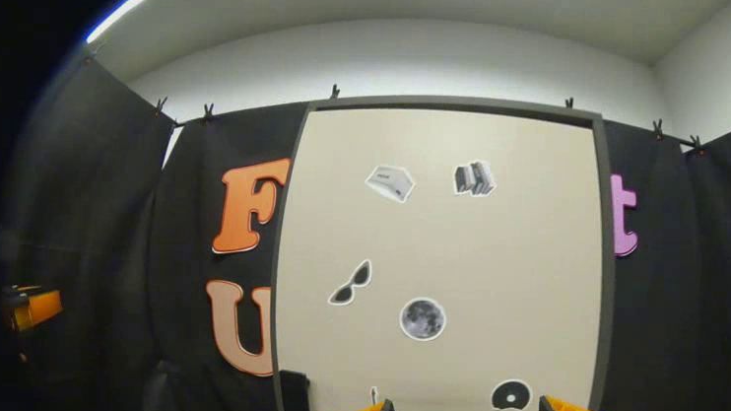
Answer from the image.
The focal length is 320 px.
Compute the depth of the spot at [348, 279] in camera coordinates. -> The spot at [348, 279] sits about 0.330 metres away.
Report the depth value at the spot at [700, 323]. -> 0.518 metres from the camera.
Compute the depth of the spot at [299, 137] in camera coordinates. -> Approximately 0.412 metres.
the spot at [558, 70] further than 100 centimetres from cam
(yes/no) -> yes
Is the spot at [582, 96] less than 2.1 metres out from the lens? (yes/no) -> yes
